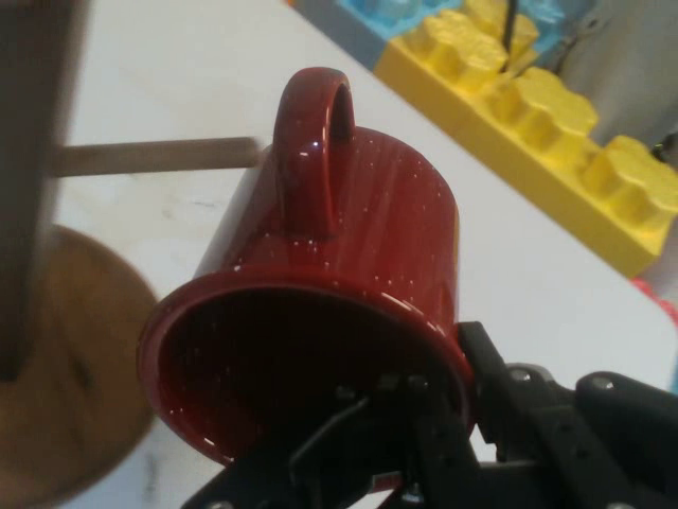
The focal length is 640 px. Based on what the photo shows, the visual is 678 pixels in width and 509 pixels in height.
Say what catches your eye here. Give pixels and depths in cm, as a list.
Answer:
- tree peg [149, 158]: 19.9 cm
- red mug [329, 308]: 21.5 cm

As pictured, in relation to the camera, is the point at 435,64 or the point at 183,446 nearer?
the point at 183,446

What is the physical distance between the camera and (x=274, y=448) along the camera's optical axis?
12.0 centimetres

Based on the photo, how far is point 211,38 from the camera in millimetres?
518

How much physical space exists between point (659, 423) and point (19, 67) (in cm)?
16.6

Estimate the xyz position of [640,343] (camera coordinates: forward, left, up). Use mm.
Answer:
(507, -235, -70)

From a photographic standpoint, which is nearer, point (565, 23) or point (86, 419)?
point (86, 419)

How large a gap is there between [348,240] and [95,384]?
184 mm

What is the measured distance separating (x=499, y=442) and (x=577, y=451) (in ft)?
0.11

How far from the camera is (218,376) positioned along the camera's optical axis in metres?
0.20

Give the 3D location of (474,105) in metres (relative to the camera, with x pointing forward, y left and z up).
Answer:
(0.826, -0.172, 0.190)

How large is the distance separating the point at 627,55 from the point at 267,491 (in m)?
0.92

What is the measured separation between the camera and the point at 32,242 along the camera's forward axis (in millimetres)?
206

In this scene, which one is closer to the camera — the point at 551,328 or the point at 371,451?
the point at 371,451

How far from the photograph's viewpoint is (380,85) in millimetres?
586

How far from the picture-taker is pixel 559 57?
96.2 centimetres

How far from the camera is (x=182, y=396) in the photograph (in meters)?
0.18

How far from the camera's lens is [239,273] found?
14.1 cm
